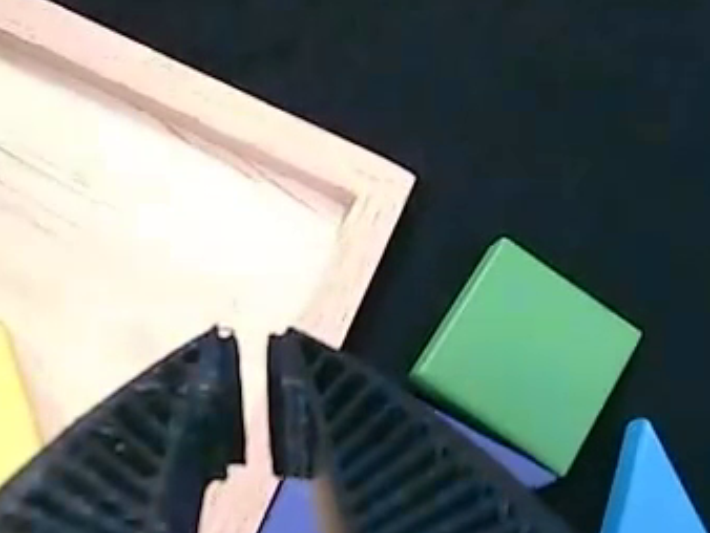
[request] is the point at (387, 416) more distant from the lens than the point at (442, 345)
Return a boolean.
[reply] False
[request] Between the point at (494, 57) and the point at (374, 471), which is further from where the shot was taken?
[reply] point at (494, 57)
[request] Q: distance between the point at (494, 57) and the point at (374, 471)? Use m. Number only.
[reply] 0.136
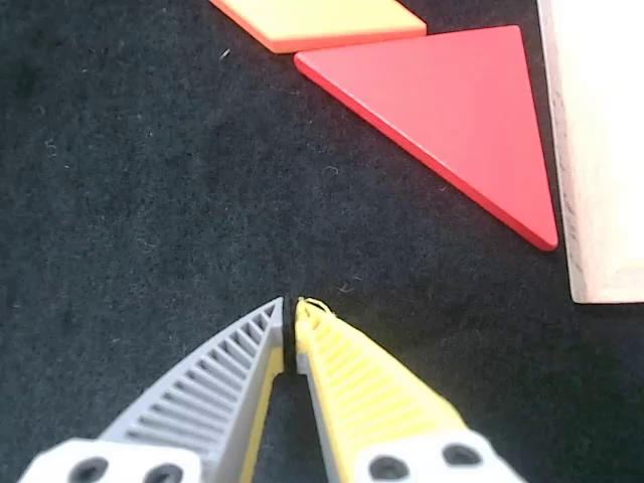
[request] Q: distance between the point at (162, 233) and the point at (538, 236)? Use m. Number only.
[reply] 0.112
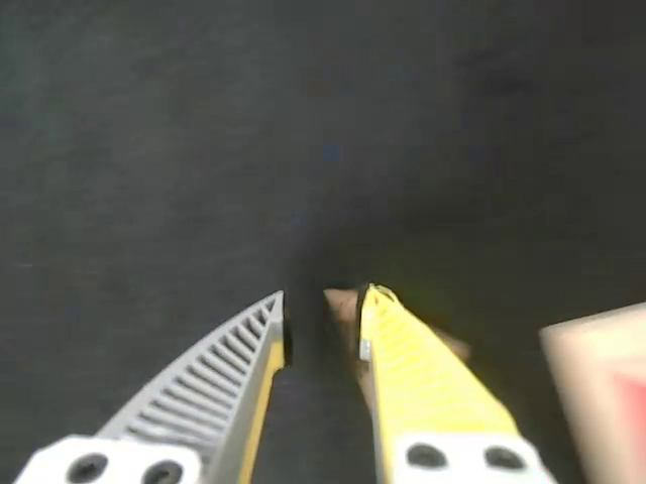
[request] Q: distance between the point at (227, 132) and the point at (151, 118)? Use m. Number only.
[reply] 0.023
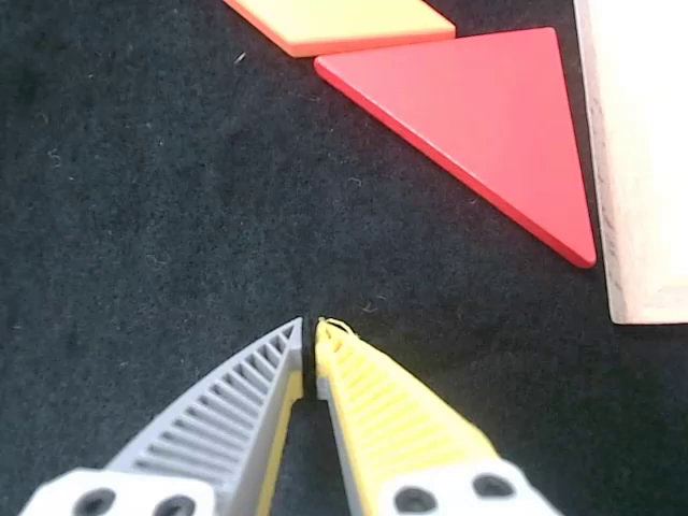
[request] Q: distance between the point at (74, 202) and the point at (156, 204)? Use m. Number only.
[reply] 0.025
